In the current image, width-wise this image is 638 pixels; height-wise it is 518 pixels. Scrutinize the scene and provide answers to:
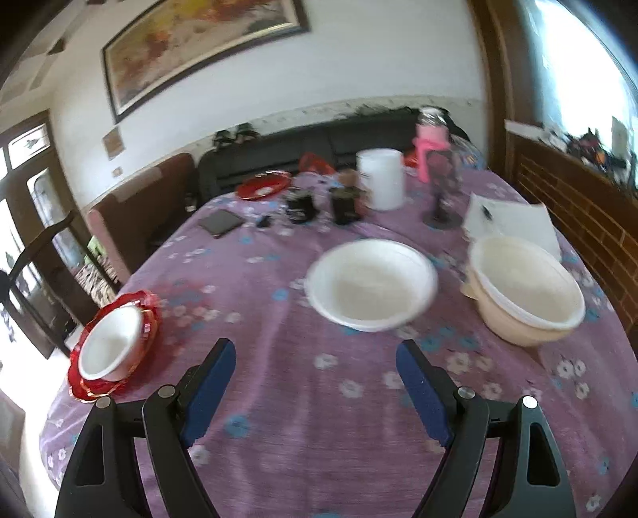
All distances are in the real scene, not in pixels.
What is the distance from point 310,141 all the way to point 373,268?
1.351m

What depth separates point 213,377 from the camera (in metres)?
0.085

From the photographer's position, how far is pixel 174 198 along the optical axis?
1.481m

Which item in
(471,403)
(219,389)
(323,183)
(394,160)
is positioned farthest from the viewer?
(323,183)

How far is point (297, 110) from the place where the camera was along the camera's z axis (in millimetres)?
1420

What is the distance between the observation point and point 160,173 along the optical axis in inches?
52.38

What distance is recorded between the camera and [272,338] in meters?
0.266

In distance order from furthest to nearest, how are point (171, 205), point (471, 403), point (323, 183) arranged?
point (171, 205), point (323, 183), point (471, 403)

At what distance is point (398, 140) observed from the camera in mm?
1267

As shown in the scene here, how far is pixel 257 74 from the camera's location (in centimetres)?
125.2

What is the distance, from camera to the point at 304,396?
206mm

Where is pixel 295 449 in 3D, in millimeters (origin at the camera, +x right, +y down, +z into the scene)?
(-16, 145, 165)

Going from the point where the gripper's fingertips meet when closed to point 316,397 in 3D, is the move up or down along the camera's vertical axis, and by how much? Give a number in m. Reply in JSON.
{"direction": "down", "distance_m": 0.075}

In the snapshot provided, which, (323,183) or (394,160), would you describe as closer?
(394,160)

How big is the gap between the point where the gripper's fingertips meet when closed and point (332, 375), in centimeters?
10.9

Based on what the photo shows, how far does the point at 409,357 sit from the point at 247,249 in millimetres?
389

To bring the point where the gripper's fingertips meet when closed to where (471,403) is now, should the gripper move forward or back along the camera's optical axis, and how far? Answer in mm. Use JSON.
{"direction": "back", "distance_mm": 69}

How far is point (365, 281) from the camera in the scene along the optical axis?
0.974 ft

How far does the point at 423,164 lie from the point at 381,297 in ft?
1.292

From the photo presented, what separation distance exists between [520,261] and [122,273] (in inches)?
68.09

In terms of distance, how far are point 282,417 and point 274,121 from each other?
1.790m

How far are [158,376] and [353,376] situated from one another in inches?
9.25

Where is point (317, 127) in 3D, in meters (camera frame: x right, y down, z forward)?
(0.013, -0.947, 1.366)

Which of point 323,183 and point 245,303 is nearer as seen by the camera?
point 245,303

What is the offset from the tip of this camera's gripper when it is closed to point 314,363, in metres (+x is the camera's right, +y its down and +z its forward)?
(-0.001, 0.052, 0.103)

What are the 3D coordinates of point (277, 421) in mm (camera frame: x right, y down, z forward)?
(-33, 130, 188)

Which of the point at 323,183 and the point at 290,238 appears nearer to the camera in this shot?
the point at 290,238
